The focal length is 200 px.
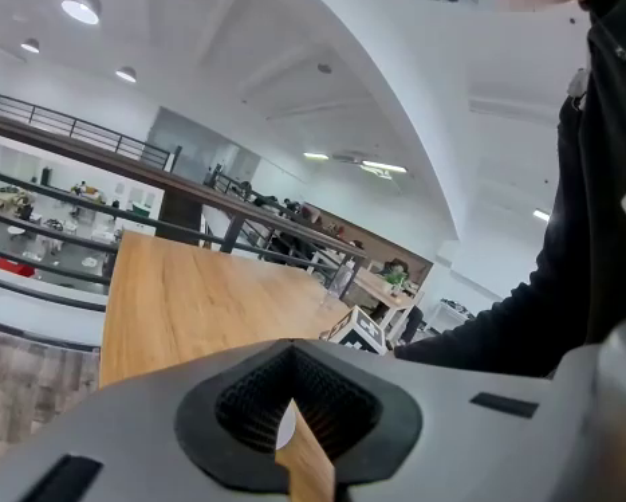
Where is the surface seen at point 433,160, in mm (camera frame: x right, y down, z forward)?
(1250, -908, 1832)

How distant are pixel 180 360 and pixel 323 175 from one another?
6.754 meters

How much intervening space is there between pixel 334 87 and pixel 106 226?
6.398 m

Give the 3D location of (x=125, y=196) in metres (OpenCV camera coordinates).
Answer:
(-4.977, -1.425, 4.010)

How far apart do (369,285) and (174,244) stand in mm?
1750

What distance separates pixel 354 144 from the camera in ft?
15.673

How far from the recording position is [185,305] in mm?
453

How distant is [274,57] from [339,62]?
1306mm

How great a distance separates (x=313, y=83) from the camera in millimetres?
3144

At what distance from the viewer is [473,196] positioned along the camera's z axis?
3595 mm

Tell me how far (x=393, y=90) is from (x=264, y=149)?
548.2 centimetres

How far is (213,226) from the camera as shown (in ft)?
15.111

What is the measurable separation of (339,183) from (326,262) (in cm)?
437.8

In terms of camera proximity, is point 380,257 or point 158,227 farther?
point 380,257

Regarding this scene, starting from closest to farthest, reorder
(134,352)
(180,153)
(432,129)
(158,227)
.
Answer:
(134,352) → (158,227) → (432,129) → (180,153)

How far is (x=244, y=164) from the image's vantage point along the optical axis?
18.926 feet

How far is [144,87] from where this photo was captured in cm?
303.7

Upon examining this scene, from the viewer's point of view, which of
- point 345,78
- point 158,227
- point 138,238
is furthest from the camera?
point 345,78

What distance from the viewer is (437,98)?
1.550 m

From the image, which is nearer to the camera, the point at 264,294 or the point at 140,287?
the point at 140,287

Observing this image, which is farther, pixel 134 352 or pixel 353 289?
pixel 353 289

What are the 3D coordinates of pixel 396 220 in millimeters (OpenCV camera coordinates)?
(2170, -770, 5107)

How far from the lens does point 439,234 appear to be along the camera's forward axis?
176.11 inches
